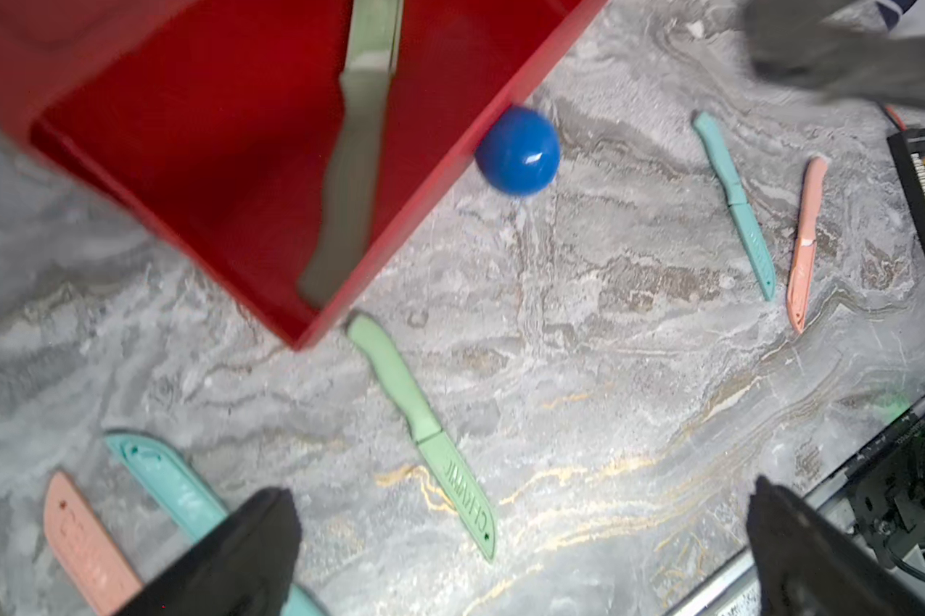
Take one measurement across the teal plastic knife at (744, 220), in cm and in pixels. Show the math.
Real size: about 16.5 cm
Edges: (700, 113), (774, 292)
Size in pixels = sqrt((774 - 700)^2 + (292 - 113)^2) = 194 px
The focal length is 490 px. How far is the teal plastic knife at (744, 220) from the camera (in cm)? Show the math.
Distance = focal length * real size / size in pixels = 490 * 16.5 / 194 = 41.7 cm
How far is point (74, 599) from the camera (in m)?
0.247
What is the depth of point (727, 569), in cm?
37.3
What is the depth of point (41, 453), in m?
0.254
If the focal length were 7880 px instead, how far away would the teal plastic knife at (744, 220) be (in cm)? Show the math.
Distance = focal length * real size / size in pixels = 7880 * 16.5 / 194 = 670.2 cm
